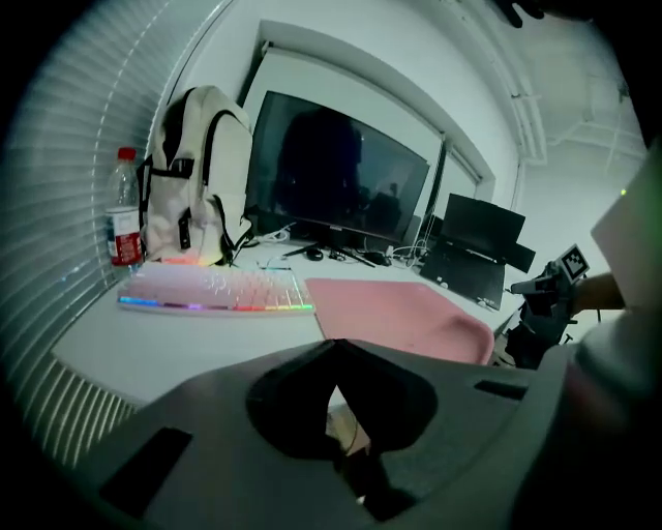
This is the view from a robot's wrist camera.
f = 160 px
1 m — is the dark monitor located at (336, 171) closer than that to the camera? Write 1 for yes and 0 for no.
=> 1
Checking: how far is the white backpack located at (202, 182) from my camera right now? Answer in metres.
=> Approx. 0.21 m
